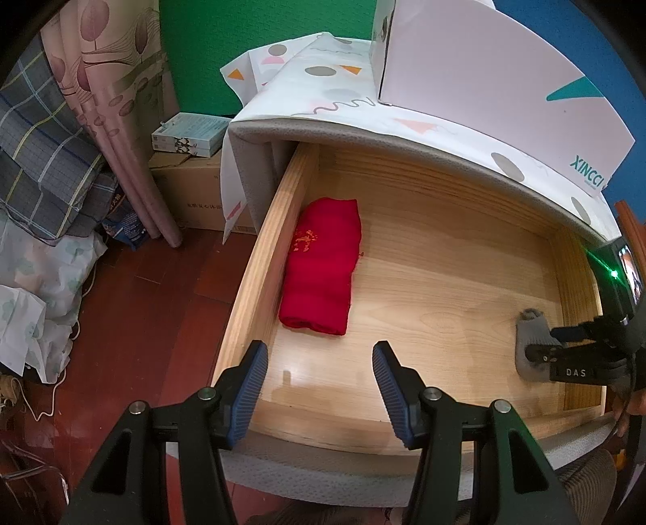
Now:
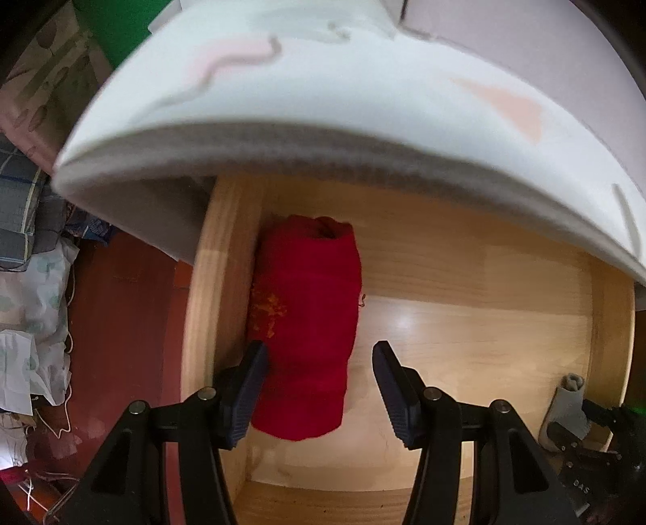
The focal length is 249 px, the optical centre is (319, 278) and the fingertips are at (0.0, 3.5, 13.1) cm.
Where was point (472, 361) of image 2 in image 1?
[447, 307]
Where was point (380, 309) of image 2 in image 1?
[374, 266]
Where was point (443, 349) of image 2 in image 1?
[423, 298]
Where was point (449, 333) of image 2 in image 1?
[427, 289]
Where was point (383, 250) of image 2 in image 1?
[378, 233]
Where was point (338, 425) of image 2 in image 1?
[343, 333]
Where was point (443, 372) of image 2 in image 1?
[423, 314]
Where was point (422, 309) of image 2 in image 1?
[406, 270]
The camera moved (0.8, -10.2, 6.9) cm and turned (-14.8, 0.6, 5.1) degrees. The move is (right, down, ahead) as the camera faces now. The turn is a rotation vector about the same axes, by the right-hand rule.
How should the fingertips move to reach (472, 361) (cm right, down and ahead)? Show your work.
In image 1: (447, 307)
Lens distortion: too large to triangulate
Depth ≈ 16.1 cm
Right of the camera ≈ 12.1 cm
Down from the camera ≈ 6.6 cm
Offset = (right, down, depth) - fingertips = (12.1, 6.6, 16.1) - (0.0, 3.5, 13.1) = (12.1, 3.1, 3.0) cm
Between the fingers? no
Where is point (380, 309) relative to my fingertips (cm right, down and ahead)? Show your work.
In image 1: (374, 266)
Lens distortion: small
With the camera's turn undone = (374, 266) rotated by (14.8, -0.6, -5.1) degrees = (370, 194)
Disparity in y = 194 - 309 = -115 px
Pixels from centre = 194 - 278 = -84 px
Depth = (focal length · move down - pixels from centre · move ahead) / disparity = (249 · (-10.2) - (-84) · 6.9) / (-115) = (-2539.8 - (-579.6)) / (-115) = -1960.2 / (-115) = 17.0 cm
Right of the camera ≈ 4.3 cm
Down from the camera ≈ 2.2 cm
Offset = (right, down, depth) - fingertips = (4.3, 2.2, 17.0) - (0.0, 3.5, 13.1) = (4.3, -1.3, 3.9) cm
Between the fingers? no
